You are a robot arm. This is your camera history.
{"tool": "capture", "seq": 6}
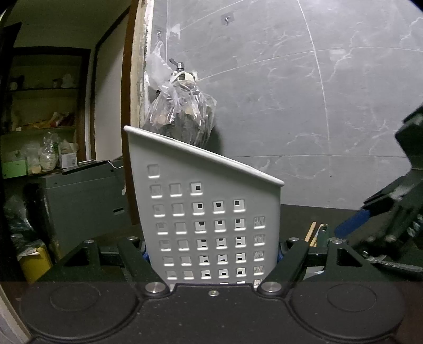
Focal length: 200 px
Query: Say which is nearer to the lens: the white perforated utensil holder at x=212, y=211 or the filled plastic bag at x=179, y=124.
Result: the white perforated utensil holder
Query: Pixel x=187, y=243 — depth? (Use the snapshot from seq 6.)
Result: 10.3 centimetres
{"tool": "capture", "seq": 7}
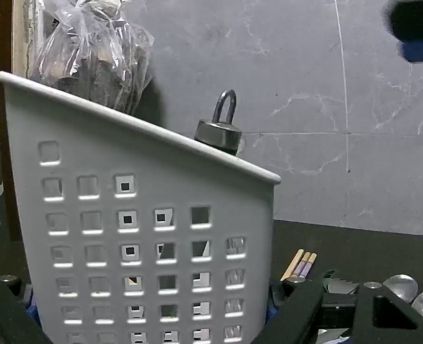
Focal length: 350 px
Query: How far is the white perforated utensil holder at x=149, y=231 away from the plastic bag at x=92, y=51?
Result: 49.2 centimetres
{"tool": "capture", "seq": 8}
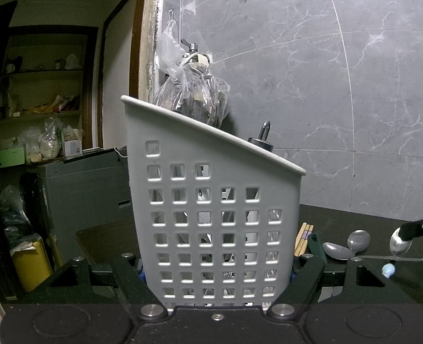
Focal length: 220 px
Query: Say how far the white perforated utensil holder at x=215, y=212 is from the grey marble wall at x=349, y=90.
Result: 50.6 centimetres
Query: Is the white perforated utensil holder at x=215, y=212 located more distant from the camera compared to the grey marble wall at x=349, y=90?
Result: no
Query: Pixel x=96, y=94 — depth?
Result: 162.3 centimetres
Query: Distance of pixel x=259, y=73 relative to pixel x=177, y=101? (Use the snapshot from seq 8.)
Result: 26.4 centimetres
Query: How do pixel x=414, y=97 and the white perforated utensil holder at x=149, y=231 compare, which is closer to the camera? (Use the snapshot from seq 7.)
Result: the white perforated utensil holder at x=149, y=231
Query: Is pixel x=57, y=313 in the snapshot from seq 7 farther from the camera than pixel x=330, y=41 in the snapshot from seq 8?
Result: no
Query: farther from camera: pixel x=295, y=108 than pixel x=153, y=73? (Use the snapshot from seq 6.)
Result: no
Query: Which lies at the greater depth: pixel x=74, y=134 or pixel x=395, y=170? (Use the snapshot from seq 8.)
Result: pixel x=74, y=134
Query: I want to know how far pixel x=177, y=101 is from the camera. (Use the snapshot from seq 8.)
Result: 50.5 centimetres
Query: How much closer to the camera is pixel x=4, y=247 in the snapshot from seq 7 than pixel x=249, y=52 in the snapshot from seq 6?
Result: 10.6 centimetres
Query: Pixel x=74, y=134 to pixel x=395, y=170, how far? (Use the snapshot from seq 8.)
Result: 197.0 centimetres
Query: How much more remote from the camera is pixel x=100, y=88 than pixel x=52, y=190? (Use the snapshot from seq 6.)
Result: 59.9 centimetres
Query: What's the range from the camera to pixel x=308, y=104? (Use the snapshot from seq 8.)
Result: 50.6 centimetres
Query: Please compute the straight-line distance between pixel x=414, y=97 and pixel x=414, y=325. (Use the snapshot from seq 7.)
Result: 47.1 centimetres
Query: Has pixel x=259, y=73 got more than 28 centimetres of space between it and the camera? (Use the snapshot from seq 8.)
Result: yes
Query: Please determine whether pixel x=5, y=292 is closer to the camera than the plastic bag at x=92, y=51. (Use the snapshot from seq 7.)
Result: yes
